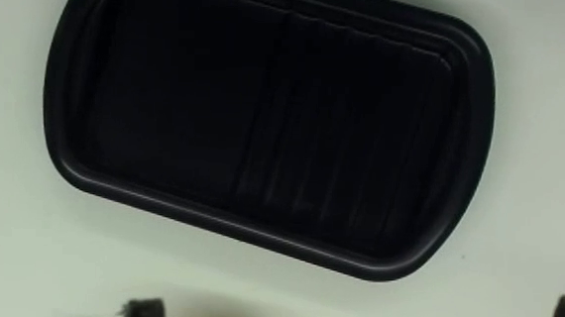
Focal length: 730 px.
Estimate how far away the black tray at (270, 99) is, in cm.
42.4
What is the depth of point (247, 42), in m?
0.439
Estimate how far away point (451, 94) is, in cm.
42.0
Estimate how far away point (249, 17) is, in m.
0.437
